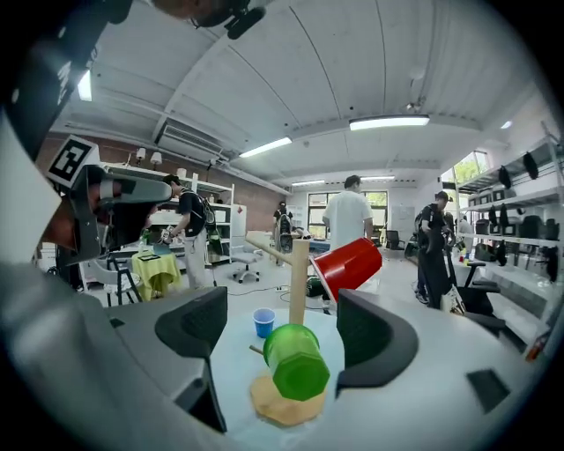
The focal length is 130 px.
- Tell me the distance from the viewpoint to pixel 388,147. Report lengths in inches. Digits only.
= 93.7
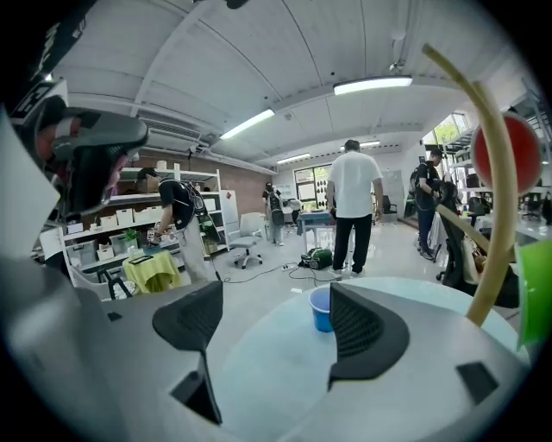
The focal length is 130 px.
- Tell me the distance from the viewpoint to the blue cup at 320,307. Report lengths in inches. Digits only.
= 8.6
